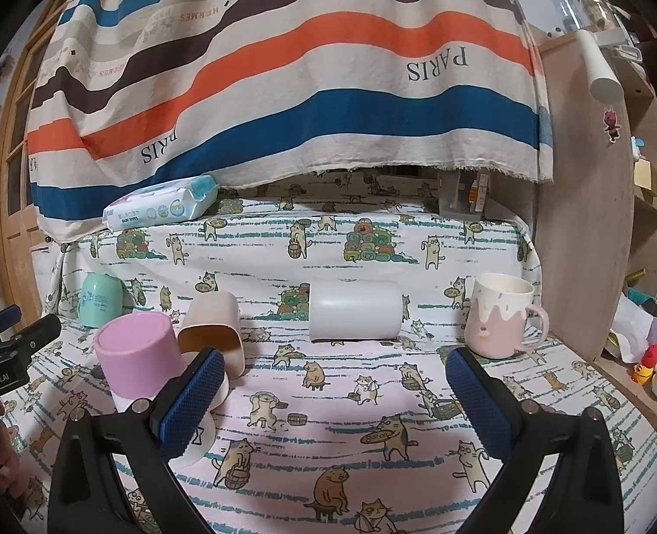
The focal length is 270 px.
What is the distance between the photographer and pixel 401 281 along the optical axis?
38.9cm

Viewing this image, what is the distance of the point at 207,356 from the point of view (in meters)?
0.099

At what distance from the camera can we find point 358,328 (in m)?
0.309

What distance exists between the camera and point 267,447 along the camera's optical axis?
0.172 metres

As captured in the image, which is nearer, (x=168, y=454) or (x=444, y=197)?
(x=168, y=454)

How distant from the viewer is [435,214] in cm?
41.7

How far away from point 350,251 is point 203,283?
23.4 cm

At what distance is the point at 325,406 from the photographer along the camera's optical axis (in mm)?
219

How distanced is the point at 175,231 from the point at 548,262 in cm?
60.4

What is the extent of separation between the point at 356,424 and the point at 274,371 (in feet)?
0.370

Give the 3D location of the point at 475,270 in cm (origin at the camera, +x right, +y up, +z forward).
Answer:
(23.6, -0.5, 38.2)

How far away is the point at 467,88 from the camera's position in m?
0.256

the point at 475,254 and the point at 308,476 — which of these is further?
the point at 475,254

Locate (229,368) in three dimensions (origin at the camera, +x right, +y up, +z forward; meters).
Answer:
(-0.109, -0.111, 0.265)

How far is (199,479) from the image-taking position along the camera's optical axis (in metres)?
0.132

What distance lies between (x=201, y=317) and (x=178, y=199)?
206mm

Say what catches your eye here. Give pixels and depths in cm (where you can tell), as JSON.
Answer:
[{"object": "cat-print cloth", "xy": [335, 416], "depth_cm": 20.7}, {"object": "pink-and-cream mug", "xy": [500, 320], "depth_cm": 25.4}, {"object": "white cup", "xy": [356, 309], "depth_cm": 30.2}, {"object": "wooden panel", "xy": [582, 239]}]

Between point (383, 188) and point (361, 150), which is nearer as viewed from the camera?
point (361, 150)
